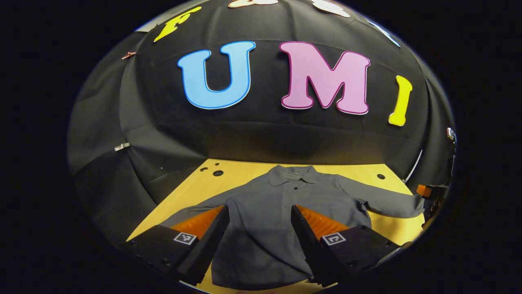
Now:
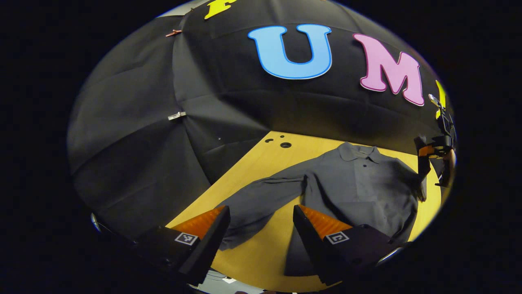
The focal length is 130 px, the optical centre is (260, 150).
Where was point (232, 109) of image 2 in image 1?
[169, 139]
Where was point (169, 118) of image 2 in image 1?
[115, 149]
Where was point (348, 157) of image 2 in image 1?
[277, 181]
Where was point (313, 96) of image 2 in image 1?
[235, 123]
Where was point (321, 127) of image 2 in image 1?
[250, 152]
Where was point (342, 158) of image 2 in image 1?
[270, 183]
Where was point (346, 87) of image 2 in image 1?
[268, 110]
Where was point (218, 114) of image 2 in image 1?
[157, 144]
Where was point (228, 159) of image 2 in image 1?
[172, 187]
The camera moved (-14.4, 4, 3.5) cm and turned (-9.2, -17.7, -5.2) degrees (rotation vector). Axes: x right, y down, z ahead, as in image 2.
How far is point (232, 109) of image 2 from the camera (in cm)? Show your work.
In image 1: (169, 139)
Lens distortion: too large to triangulate
Depth by eye ≈ 67.4 cm
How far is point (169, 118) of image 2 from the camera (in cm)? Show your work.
In image 1: (115, 149)
Lens distortion: too large to triangulate
Depth by eye ≈ 51.9 cm
